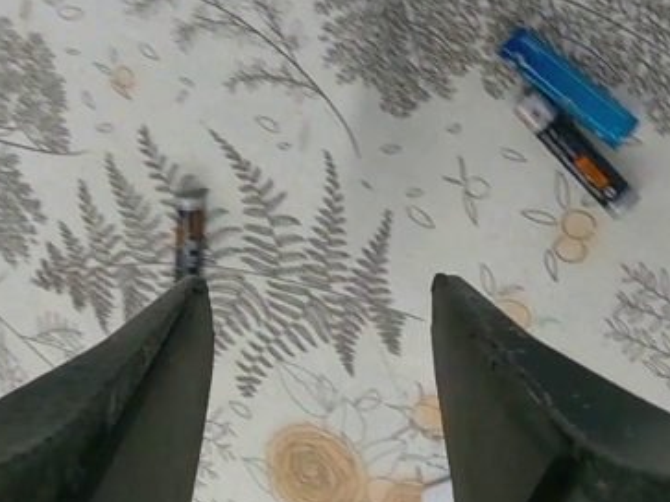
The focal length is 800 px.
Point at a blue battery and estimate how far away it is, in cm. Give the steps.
Location: (554, 76)
Edges: (509, 39), (627, 137)
Size in the image = √((627 − 509)² + (137 − 39)²) = 153 px
Real size ≈ 4.2 cm
Distance from the camera = focal length × real size ÷ size in the image = 800 × 4.2 ÷ 153 = 22.0 cm
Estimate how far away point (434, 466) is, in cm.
27.2
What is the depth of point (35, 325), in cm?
33.2
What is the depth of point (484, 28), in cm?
23.3
